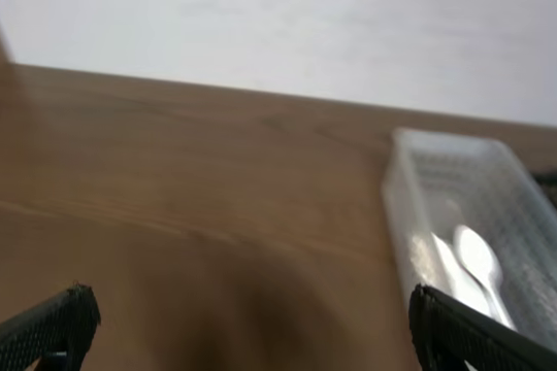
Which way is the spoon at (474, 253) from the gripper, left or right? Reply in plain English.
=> Hmm, right.
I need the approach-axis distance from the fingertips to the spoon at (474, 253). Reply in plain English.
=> About 22.6 centimeters.
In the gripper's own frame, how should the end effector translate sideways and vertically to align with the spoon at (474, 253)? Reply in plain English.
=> Shift 24.9 centimeters to the right and 15.5 centimeters down.
